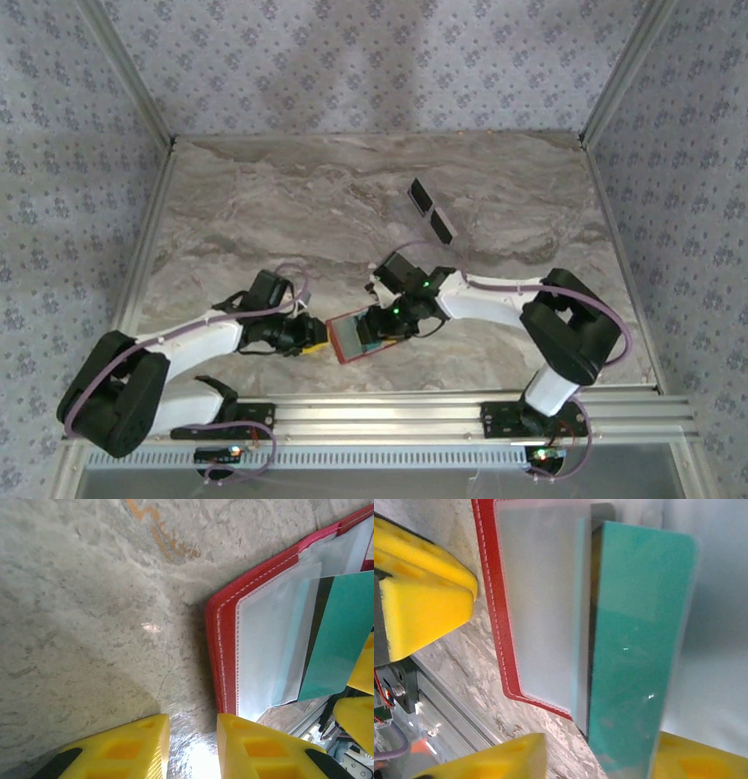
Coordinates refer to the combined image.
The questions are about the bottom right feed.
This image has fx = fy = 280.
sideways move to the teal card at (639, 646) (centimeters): right 1.1
